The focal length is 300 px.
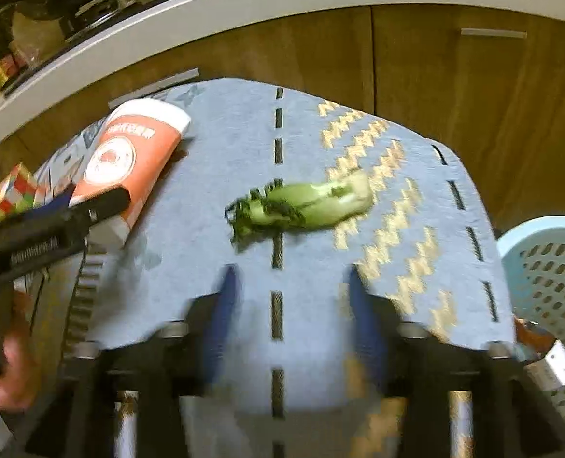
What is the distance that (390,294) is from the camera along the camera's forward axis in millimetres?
144

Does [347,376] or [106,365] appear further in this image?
[347,376]

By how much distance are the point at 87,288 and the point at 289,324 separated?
0.163 meters

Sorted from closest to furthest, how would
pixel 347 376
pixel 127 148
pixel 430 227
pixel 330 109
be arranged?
pixel 347 376 < pixel 430 227 < pixel 127 148 < pixel 330 109

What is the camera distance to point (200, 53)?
0.310 m

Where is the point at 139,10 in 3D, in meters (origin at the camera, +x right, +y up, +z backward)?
(-0.207, 0.300, -0.299)

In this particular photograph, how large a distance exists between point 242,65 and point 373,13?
0.180m

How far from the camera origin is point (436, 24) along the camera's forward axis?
0.286 meters

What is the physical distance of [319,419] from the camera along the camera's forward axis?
0.389ft

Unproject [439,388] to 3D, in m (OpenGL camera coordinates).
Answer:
(0.037, -0.040, -0.057)

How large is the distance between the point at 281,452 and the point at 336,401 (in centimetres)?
3.8

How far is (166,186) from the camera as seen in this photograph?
23.0 cm

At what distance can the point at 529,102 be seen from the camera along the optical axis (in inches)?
15.11

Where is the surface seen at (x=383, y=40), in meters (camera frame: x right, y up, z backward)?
(0.130, 0.242, -0.312)

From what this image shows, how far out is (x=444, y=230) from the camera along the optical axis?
0.163m

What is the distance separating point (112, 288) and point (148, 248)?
4.2cm

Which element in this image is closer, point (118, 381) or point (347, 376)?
point (118, 381)

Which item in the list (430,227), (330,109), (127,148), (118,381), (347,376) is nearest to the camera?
(118,381)

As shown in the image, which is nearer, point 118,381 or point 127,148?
point 118,381

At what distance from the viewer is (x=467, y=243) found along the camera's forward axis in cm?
15.9

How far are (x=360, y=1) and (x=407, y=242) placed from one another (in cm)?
28.6

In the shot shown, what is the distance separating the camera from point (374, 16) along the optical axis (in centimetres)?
28.4

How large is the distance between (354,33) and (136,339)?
0.390 meters
